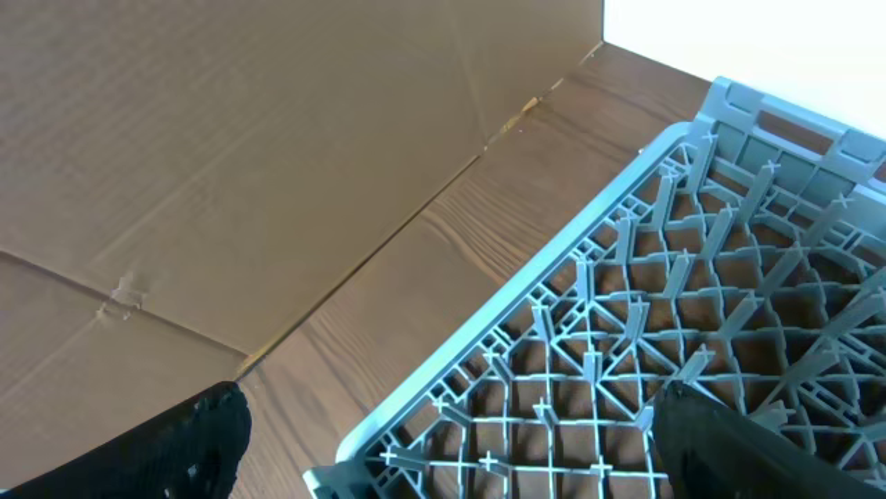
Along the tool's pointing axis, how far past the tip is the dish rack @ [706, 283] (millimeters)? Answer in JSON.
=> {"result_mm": 286}
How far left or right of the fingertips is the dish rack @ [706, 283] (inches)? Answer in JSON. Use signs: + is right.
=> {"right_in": 9.4}
